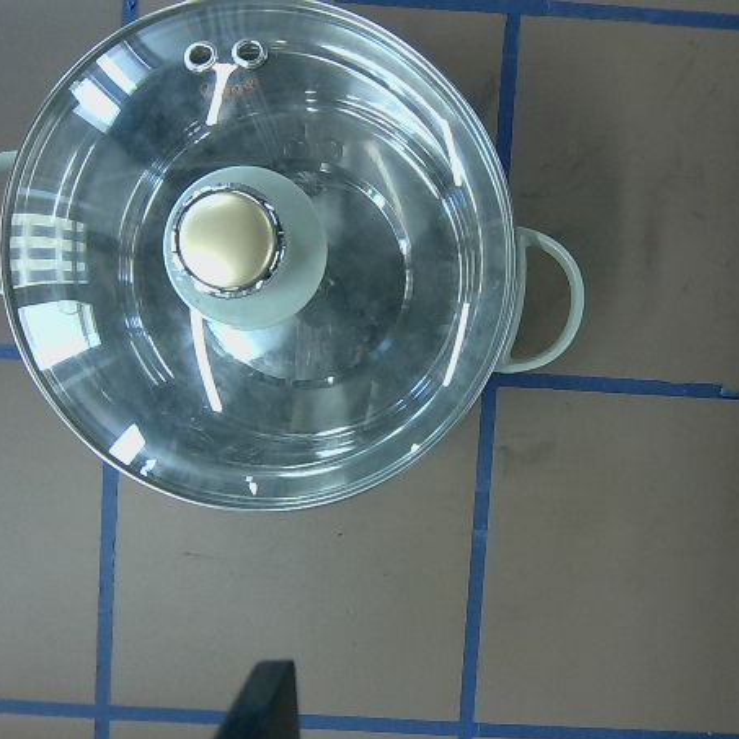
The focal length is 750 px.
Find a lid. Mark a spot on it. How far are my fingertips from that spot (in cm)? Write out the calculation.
Where the fingertips would meet: pixel (522, 669), depth ~ 16.0 cm
Lid: pixel (380, 327), depth ~ 45.0 cm
Ahead = object depth - fingertip depth = 45.0 - 16.0 = 29.0 cm
Right of the fingertips ~ -6.5 cm
Down from the fingertips ~ -9.5 cm
Straight-line distance = sqrt(ahead**2 + right**2 + down**2) = sqrt(29.0**2 + (-6.5)**2 + (-9.5)**2) = 31.2 cm
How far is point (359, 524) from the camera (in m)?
0.499
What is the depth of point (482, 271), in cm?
36.4
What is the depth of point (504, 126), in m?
0.483
